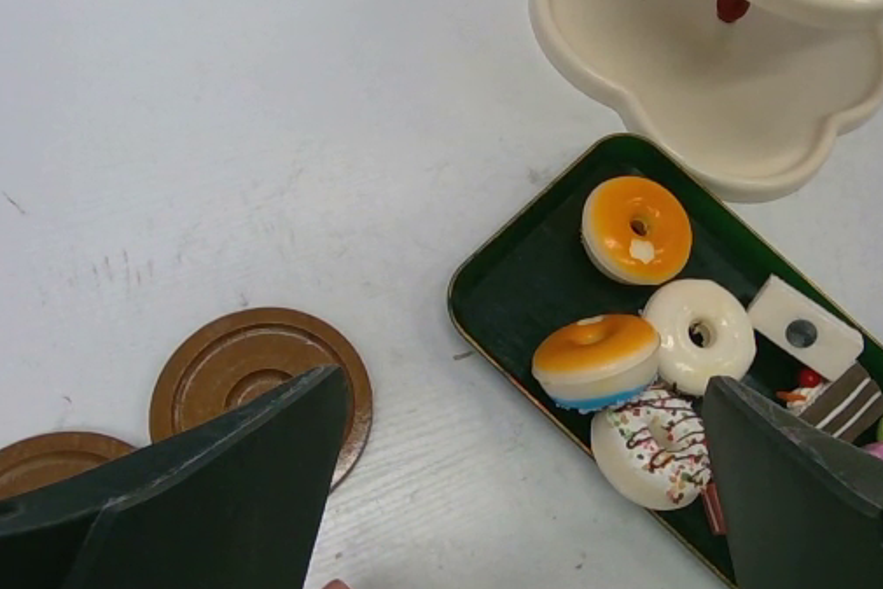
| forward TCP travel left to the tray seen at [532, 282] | 194 millimetres. |
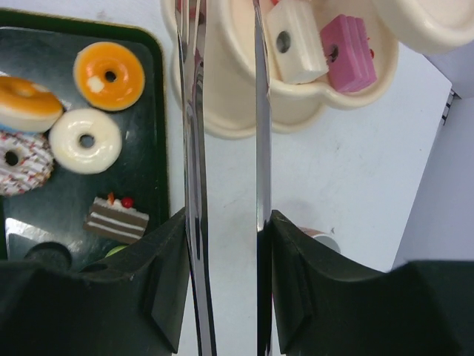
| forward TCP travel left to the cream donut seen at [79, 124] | 151 millimetres. |
